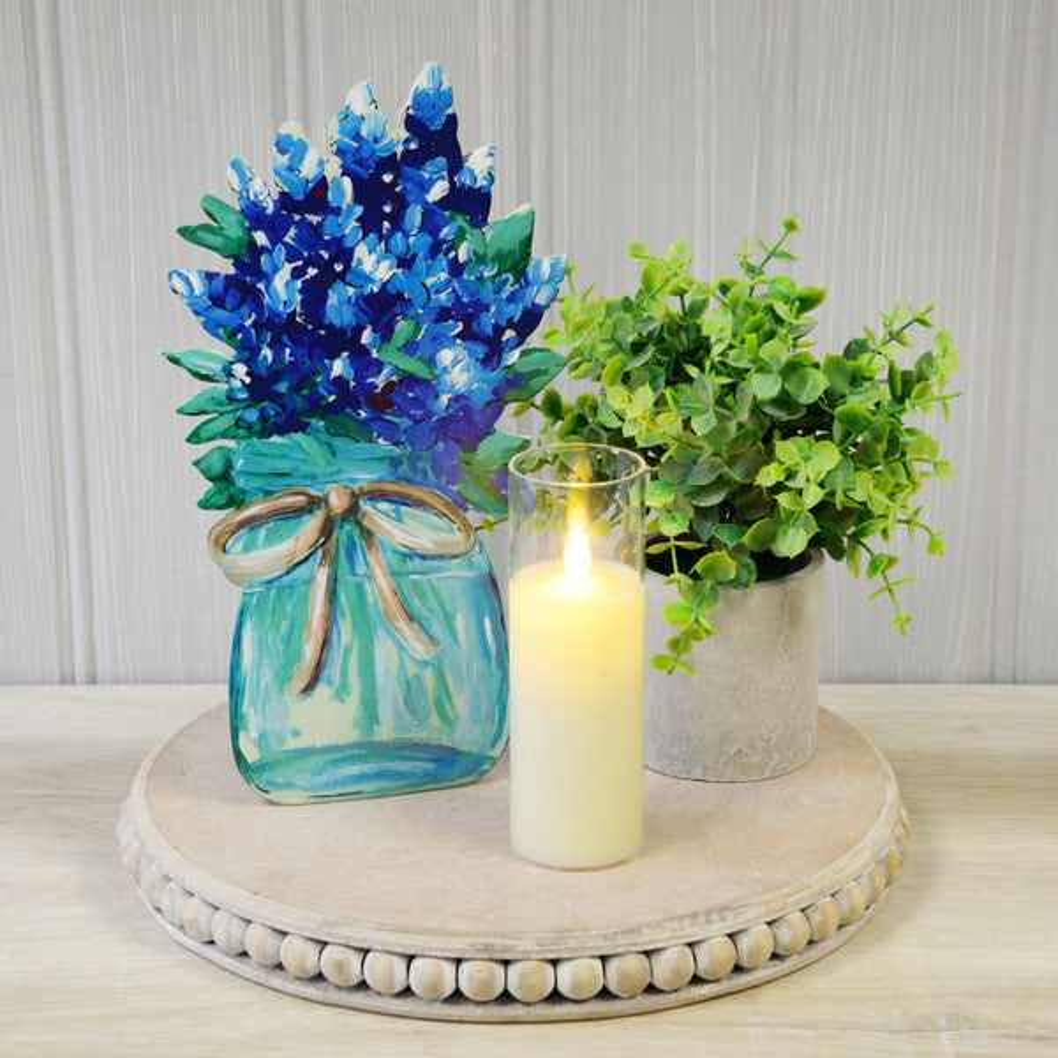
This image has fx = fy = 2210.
1. Which is the closer of the two, the clear glass candle holder at (577, 653) or the spot at pixel (119, 140)?
the clear glass candle holder at (577, 653)
2. What is the distance between the camera and the gray cement pot at (739, 683)? [m]
0.875 metres
3. Is the separation between the painted wooden bluebonnet decor at (362, 445) and the camera under 0.64 metres? (yes/no)
no
4. how far away is the round wooden tray at (505, 908) from the camera in this shot
[m]
0.792 metres
5. Which object, the spot at pixel (177, 619) or the spot at pixel (443, 237), has more distance to the camera?
the spot at pixel (177, 619)
6. What is the distance between the camera and the spot at pixel (291, 595)? [m]
0.870 metres
